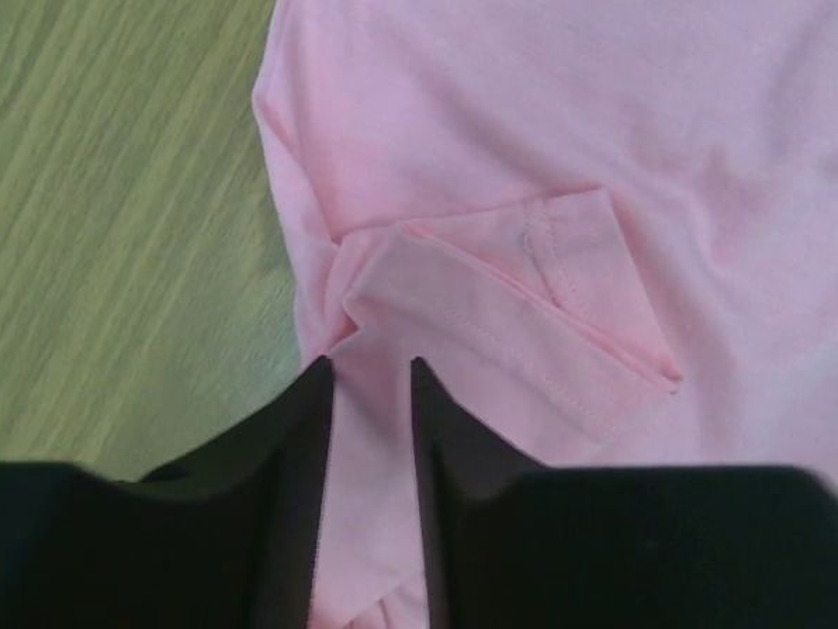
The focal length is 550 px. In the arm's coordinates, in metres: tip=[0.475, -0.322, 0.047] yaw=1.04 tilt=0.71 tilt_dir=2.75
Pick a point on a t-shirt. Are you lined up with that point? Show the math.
T-shirt: at (554, 165)
Where the gripper would land if lowered straight down: (381, 340)
Gap right in the picture: about 0.049 m
Gap up in the picture: about 0.051 m
Picture right, in the arm's axes = (cos(yaw), sin(yaw)) = (cos(1.04), sin(1.04)) = (0.506, 0.862)
Picture up, in the arm's axes = (-sin(yaw), cos(yaw)) = (-0.862, 0.506)
Move = gap right * picture right + gap up * picture up = 0.049 * (0.506, 0.862) + 0.051 * (-0.862, 0.506) = (-0.019, 0.068) m
Goal = tip + move = (0.475, -0.322) + (-0.019, 0.068) = (0.456, -0.254) m
Distance to move = sqrt((-0.019)^2 + 0.068^2) = 0.071 m
Lined up (within 0.02 m)? 0.071 >= 0.02, so no
